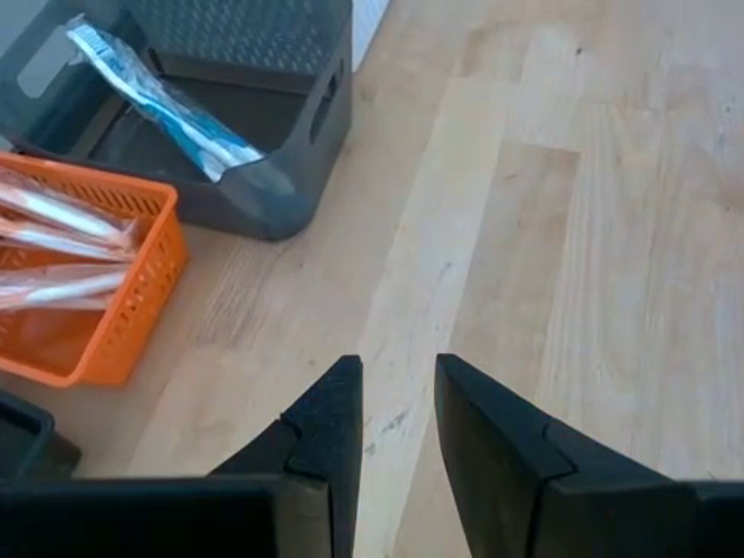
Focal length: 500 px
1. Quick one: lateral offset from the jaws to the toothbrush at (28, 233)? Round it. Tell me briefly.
20cm left, roughly.
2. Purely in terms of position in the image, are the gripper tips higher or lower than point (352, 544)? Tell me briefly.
In the image, the gripper tips appear higher than point (352, 544).
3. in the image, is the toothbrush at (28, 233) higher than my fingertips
Yes.
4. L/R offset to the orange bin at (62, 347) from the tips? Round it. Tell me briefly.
Something like 18cm left.
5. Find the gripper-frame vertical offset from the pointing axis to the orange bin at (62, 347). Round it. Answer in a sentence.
Move the gripper 8cm down.
